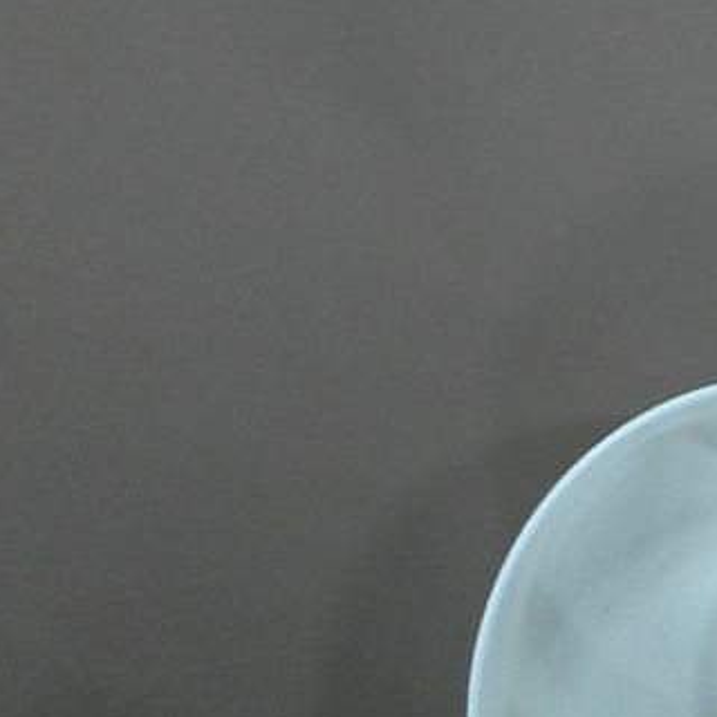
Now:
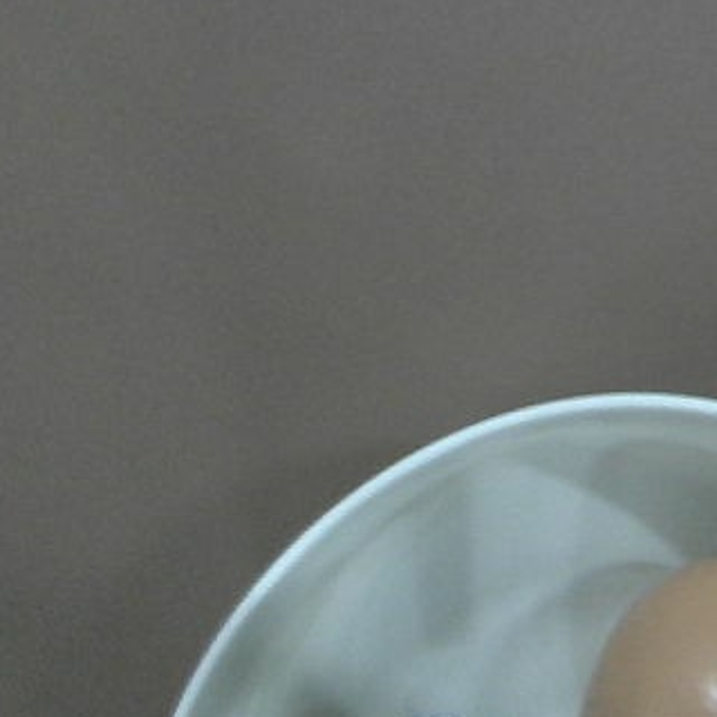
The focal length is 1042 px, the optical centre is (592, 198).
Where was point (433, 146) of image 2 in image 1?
[638, 213]
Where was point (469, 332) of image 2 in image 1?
[658, 345]
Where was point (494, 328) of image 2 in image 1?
[675, 343]
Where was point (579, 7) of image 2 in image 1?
out of view
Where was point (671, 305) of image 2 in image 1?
out of view
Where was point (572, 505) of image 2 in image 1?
out of view
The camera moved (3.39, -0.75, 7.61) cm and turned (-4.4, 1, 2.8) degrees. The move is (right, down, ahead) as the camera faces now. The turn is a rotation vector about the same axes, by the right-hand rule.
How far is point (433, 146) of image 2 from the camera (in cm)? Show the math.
In image 1: (638, 213)
Lens distortion: small
Without the rotation = (638, 213) rotated by (4.4, -1, -2.8) degrees = (619, 131)
Shift in x = 619 - 433 = 186 px
Pixels from centre = 619 - 592 = 27 px
Depth = (focal length × move right - pixels from centre × move ahead) / shift = (1042 × 3.39 - 27 × 7.61) / 186 = (3532.38 - 205.47) / 186 = 3326.91 / 186 = 17.9 cm
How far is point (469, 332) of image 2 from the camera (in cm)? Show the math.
In image 1: (658, 345)
Lens distortion: small
Without the rotation = (658, 345) rotated by (4.4, -1, -2.8) degrees = (644, 261)
Shift in x = 644 - 469 = 175 px
Pixels from centre = 644 - 592 = 52 px
Depth = (focal length × move right - pixels from centre × move ahead) / shift = (1042 × 3.39 - 52 × 7.61) / 175 = (3532.38 - 395.72) / 175 = 3136.66 / 175 = 17.9 cm
